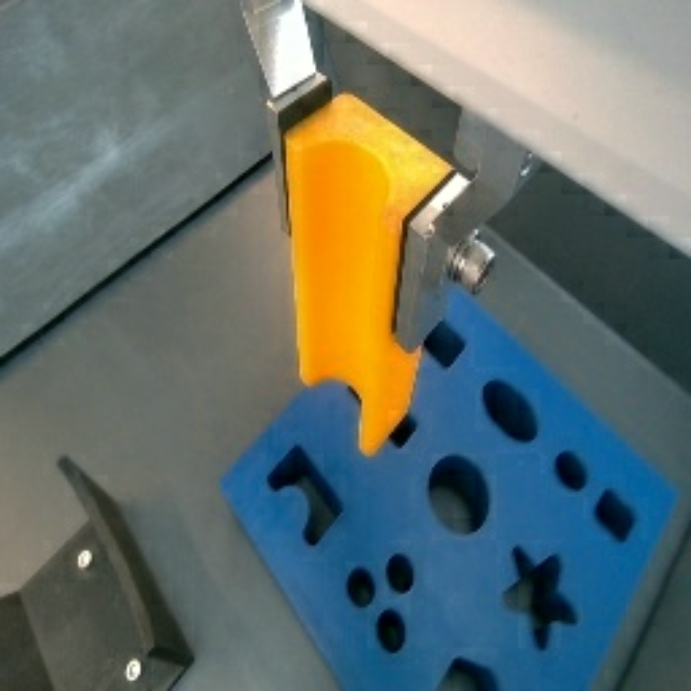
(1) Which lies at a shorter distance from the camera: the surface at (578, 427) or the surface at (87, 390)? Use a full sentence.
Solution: Of the surface at (578, 427) and the surface at (87, 390), the lower depth value goes to the surface at (578, 427).
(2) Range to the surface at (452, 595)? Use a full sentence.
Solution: The depth of the surface at (452, 595) is 26.5cm.
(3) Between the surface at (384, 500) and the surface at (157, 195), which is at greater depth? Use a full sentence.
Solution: Of the surface at (384, 500) and the surface at (157, 195), the camera is farther from the surface at (157, 195).
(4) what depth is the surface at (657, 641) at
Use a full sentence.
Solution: From where the picture was taken, the surface at (657, 641) is about 28.5cm away.
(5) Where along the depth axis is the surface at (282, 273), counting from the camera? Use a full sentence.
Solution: The depth of the surface at (282, 273) is 44.1cm.
